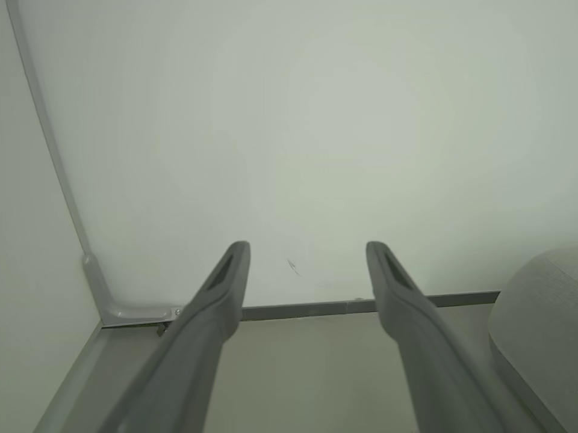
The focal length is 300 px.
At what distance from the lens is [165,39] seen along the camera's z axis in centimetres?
55.6

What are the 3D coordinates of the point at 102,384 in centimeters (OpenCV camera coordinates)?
(-42.1, 38.1, 69.3)

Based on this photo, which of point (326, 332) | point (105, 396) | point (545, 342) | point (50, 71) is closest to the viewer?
point (545, 342)

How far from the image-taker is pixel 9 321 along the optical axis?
50.2 cm

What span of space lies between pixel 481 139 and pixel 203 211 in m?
0.683

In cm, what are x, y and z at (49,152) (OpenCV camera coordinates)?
(-47.5, -12.8, 60.6)

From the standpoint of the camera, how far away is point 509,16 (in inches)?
21.37

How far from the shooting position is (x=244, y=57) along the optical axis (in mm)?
574

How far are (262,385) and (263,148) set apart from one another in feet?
1.762

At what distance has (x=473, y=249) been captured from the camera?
804 millimetres

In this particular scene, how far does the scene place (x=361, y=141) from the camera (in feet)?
2.148

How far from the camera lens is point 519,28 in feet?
1.812

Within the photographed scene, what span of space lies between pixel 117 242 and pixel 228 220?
10.57 inches

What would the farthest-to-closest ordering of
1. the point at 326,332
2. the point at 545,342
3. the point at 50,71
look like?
the point at 326,332 > the point at 50,71 > the point at 545,342

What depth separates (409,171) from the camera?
68.9 cm

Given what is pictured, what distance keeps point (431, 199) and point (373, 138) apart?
23.1cm

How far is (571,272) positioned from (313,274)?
0.555 m

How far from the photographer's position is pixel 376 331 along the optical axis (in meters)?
0.802

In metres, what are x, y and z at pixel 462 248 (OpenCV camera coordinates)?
(0.492, 0.091, 0.800)

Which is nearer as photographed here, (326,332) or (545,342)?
(545,342)

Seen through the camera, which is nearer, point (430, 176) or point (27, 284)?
point (27, 284)

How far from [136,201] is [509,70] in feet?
2.890

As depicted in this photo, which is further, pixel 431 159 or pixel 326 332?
pixel 326 332
